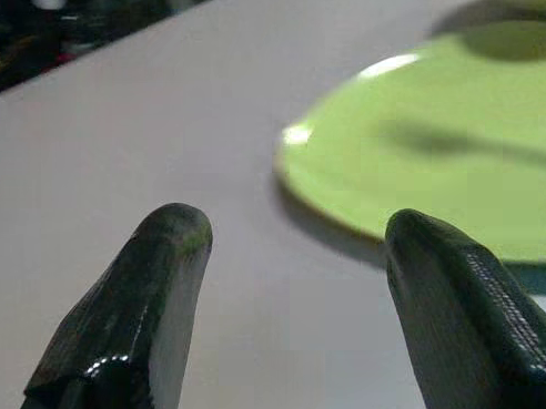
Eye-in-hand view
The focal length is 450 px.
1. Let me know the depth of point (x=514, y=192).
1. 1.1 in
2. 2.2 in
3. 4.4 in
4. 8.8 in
4
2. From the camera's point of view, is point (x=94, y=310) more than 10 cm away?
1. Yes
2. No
2
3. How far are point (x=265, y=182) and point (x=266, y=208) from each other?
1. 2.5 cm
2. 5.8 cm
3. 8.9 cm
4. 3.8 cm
1
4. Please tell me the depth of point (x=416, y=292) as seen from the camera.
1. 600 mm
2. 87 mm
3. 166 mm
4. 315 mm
2
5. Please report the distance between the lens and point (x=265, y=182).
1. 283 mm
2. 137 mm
1
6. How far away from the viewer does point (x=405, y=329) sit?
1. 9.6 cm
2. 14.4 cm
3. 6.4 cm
1
